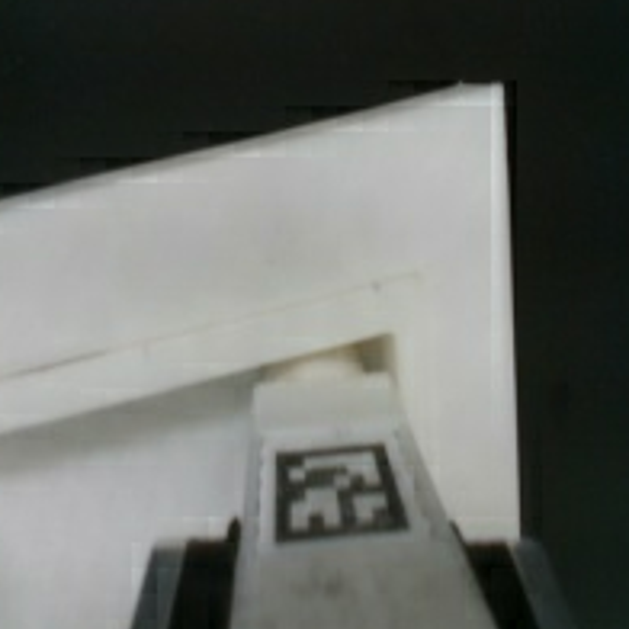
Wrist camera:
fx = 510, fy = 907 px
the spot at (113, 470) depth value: 14 centimeters
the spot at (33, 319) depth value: 11 centimeters
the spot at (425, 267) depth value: 11 centimeters
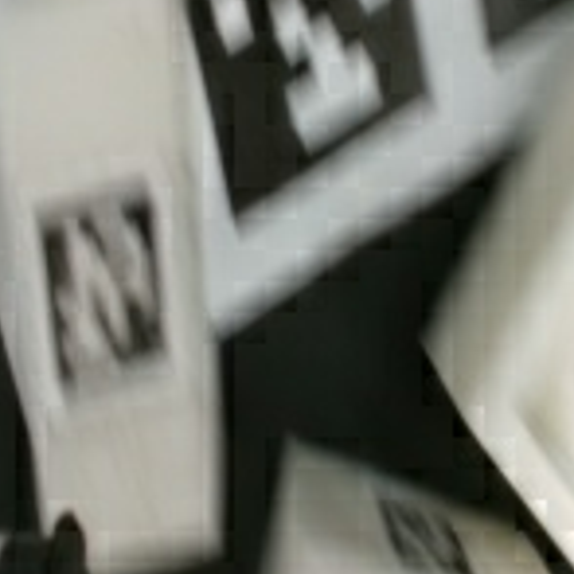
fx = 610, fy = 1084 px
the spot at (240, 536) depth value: 15 centimeters
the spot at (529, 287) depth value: 13 centimeters
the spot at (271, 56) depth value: 13 centimeters
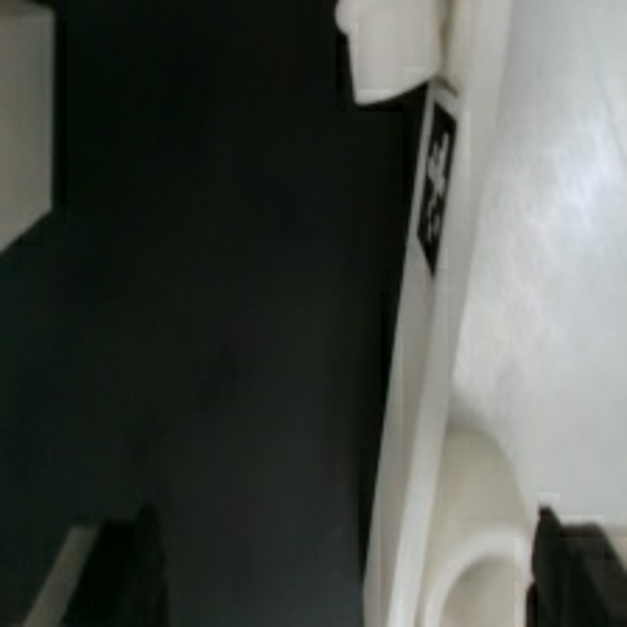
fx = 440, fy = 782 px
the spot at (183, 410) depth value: 14 centimeters
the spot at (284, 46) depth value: 11 centimeters
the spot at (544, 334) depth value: 13 centimeters
